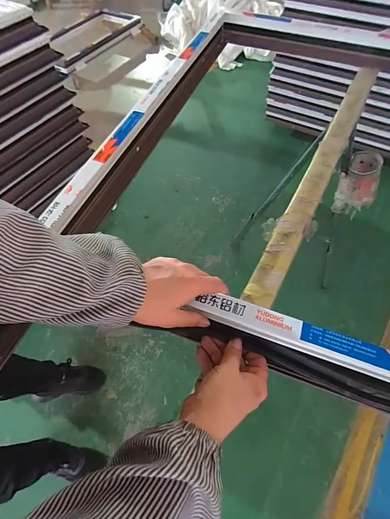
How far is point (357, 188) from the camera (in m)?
0.850
